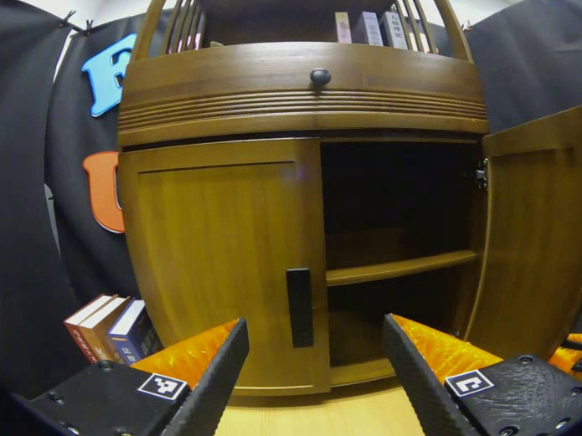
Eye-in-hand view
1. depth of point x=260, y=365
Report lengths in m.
0.401 meters
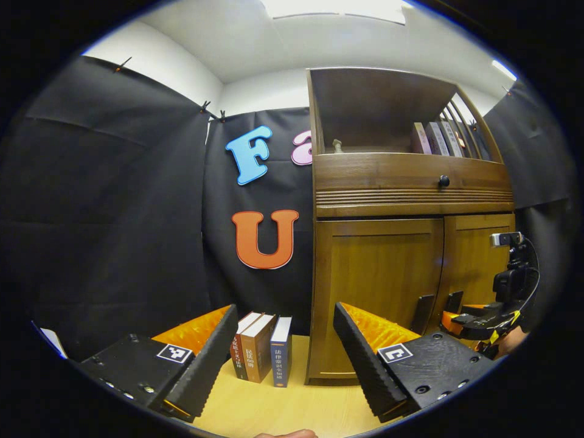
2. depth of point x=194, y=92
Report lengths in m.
1.080 meters
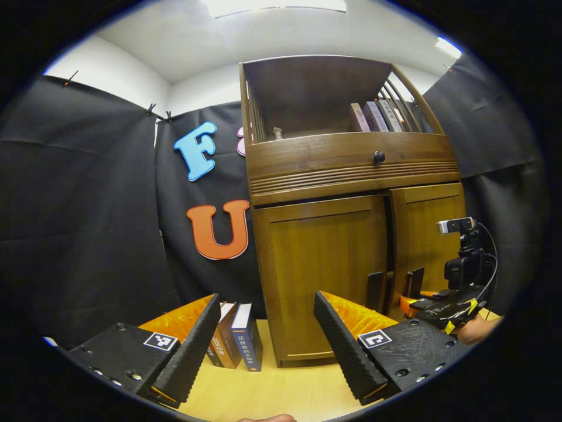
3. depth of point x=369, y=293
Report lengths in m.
0.351 meters
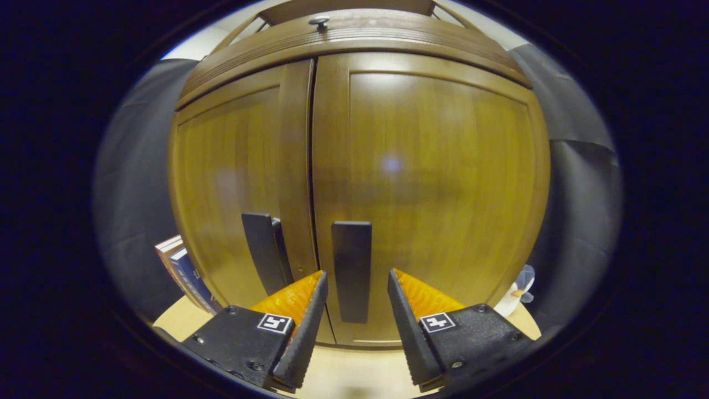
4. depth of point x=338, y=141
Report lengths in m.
0.131 meters
